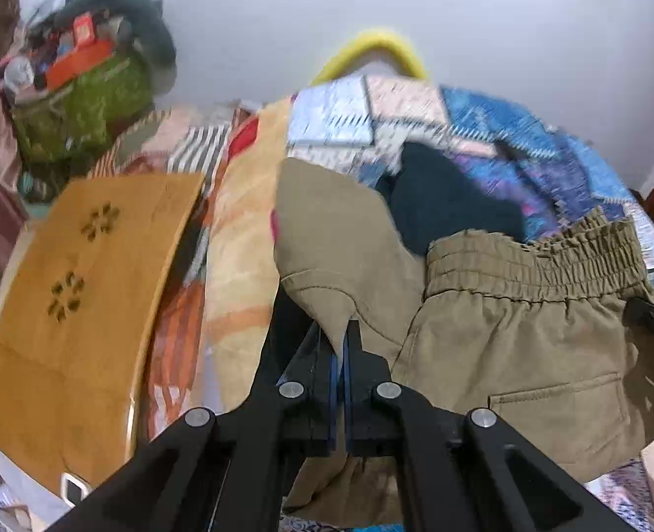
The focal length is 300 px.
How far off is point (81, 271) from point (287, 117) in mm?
384

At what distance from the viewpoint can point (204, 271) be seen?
1.302 ft

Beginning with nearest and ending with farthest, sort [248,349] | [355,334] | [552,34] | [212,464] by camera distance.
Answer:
[212,464]
[355,334]
[248,349]
[552,34]

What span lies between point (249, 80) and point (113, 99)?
1.882 feet

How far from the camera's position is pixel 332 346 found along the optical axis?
4.03 inches

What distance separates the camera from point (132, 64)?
2.685 ft

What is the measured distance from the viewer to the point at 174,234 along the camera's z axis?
364 millimetres

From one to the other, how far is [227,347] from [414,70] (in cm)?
120.3

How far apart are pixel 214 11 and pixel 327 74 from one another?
1.793ft

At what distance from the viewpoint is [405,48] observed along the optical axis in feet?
3.051

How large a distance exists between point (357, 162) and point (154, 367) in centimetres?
35.7

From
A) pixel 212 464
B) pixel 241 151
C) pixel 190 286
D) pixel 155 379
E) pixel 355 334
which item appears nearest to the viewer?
pixel 212 464

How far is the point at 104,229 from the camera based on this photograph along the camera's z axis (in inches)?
14.15

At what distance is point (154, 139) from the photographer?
0.541 m

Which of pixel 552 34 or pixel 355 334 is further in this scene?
pixel 552 34

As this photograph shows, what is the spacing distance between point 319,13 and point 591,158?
3.314 ft

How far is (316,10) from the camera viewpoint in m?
0.822

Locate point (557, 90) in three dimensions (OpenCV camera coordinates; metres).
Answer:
(1.079, -0.818, 0.935)

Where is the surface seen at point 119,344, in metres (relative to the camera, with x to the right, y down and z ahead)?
(-0.231, 0.089, 0.271)

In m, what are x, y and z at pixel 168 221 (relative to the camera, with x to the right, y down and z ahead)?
(-0.220, -0.060, 0.377)

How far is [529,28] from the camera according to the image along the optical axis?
28.90 inches

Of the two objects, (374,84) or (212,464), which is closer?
(212,464)

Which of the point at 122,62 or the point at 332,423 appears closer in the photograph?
the point at 332,423
